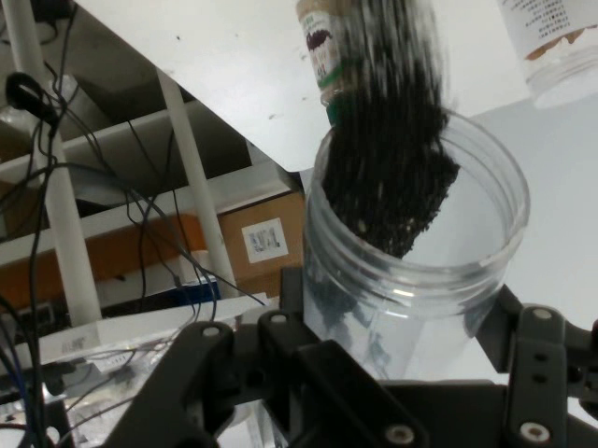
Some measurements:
Q: At what distance from the camera does point <310, 371> appear? Report lengths in centimetres. Digits only.
A: 11.2
Q: From the camera, how far is point <520, 414>? Report lengths in centimetres. Digits only.
A: 9.9
Q: Camera-to-point <301, 222> range? Report lengths in centimetres. Digits only.
A: 133.7
Q: Tell me how much more distant point <132, 248> is than point <163, 65>. Report lengths in centimetres. Digits only.
A: 80.9
